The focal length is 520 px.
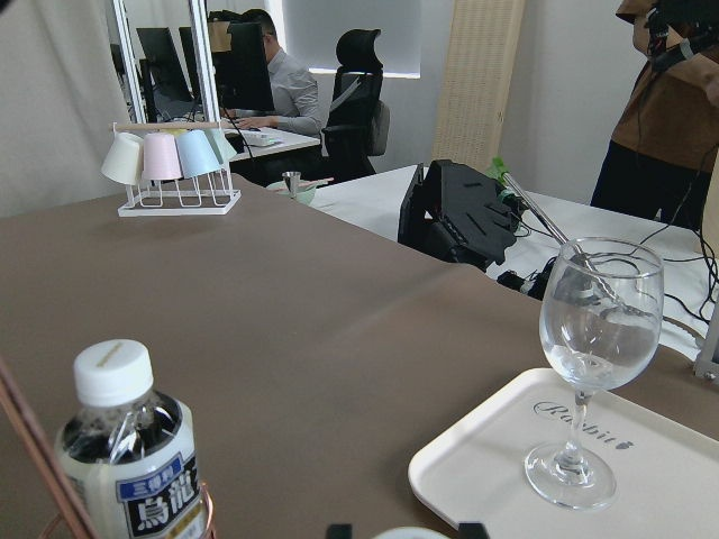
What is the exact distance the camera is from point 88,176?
171.1 centimetres

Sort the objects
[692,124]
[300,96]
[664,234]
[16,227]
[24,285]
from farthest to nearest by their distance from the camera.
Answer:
[300,96] > [692,124] > [664,234] > [16,227] > [24,285]

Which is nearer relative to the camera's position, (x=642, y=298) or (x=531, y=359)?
(x=642, y=298)

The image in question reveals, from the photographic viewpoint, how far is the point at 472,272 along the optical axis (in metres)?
0.760

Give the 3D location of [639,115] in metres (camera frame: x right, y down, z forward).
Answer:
(0.726, -0.398, 1.350)

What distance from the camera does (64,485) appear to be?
0.619 feet

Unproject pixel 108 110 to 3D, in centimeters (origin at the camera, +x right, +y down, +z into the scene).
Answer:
(-80.8, -50.4, 166.2)

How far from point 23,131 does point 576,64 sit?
2.278 meters

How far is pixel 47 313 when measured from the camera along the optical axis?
27.93 inches

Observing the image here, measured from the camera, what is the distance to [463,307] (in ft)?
2.245

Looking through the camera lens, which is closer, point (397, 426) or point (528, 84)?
point (397, 426)

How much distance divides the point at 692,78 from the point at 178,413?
137.4 cm

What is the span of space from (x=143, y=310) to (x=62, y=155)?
1.210m

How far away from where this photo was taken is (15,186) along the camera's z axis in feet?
5.189

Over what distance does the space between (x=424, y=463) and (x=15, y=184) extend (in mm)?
1645

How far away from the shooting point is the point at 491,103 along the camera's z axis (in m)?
2.607

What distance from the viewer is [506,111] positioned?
9.074 feet

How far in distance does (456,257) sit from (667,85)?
864 mm

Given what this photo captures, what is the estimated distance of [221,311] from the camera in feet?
2.295

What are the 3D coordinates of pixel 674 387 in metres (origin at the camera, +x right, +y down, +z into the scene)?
(0.311, 0.119, 0.514)

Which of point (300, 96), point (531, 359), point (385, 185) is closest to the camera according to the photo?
point (531, 359)

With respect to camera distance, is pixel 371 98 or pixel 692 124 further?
pixel 371 98

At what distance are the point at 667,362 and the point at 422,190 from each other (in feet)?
1.863
